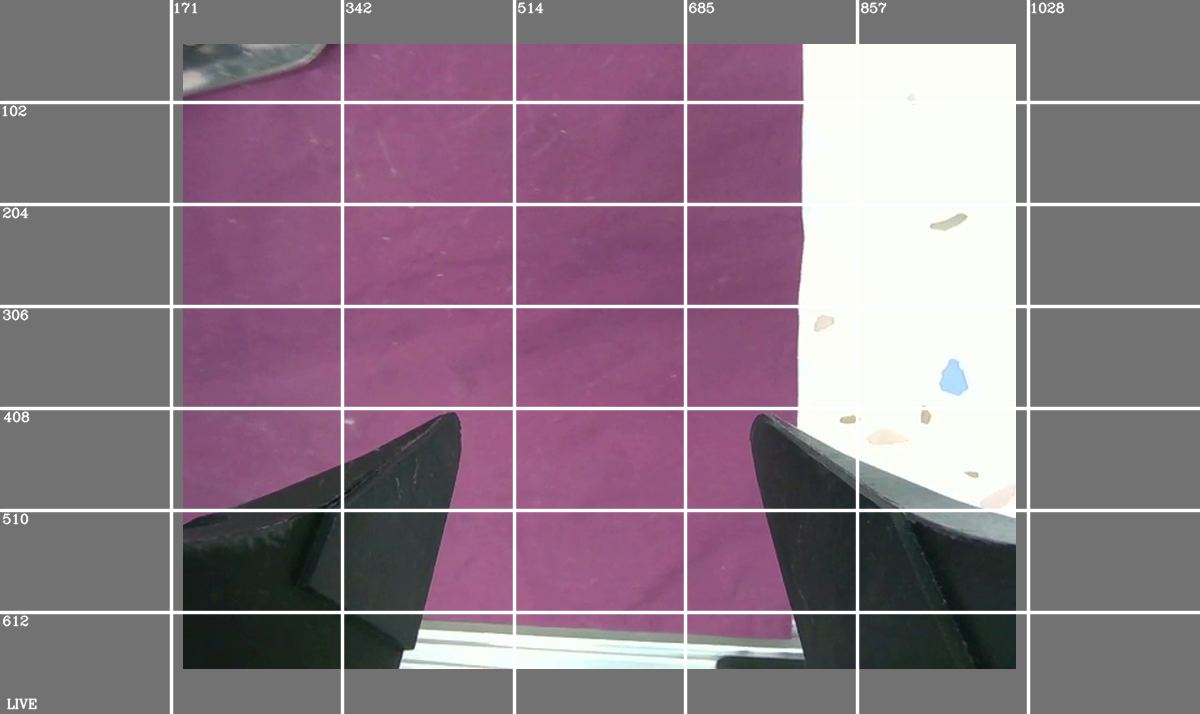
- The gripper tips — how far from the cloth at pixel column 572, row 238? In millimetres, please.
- 125mm
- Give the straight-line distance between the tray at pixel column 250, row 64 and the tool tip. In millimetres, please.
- 238mm
